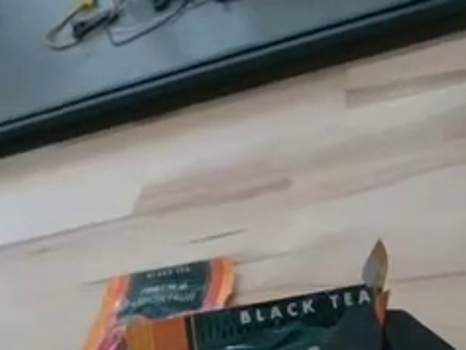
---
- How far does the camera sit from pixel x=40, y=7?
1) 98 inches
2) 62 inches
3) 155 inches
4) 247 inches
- 3)
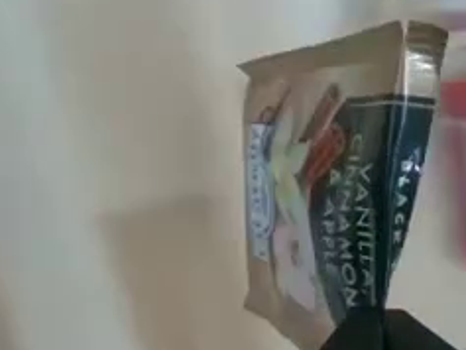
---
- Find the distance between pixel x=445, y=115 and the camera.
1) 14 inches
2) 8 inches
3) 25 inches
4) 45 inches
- 2)
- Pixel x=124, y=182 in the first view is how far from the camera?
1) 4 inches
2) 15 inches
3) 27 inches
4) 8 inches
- 2)
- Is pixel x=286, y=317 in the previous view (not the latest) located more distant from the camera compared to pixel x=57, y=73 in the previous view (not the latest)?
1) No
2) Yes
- 1)
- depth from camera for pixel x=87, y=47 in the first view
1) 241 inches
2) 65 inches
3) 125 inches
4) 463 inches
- 3)
